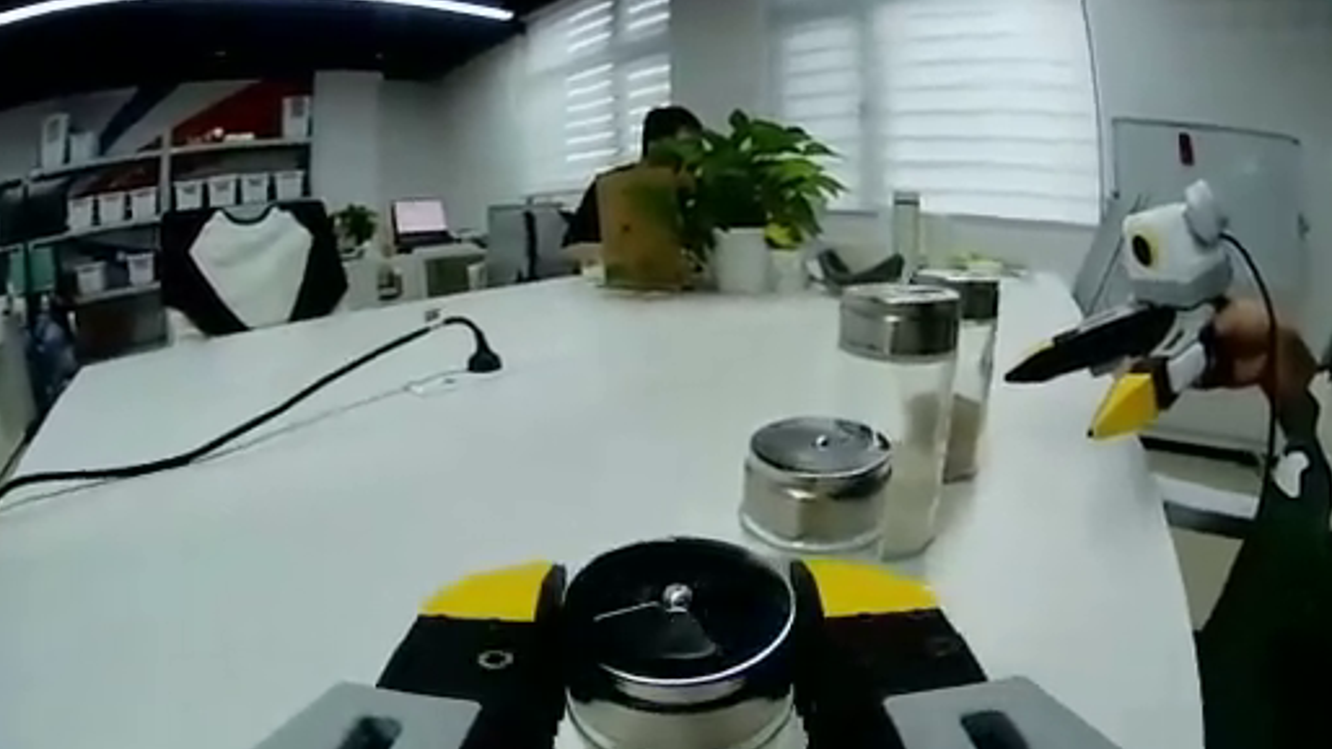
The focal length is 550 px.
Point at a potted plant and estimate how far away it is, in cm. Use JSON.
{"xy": [755, 190], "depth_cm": 102.2}
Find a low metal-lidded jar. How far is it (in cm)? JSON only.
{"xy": [817, 472], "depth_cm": 13.8}
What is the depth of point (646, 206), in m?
1.045
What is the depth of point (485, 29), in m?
4.130
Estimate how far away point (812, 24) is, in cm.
243.8
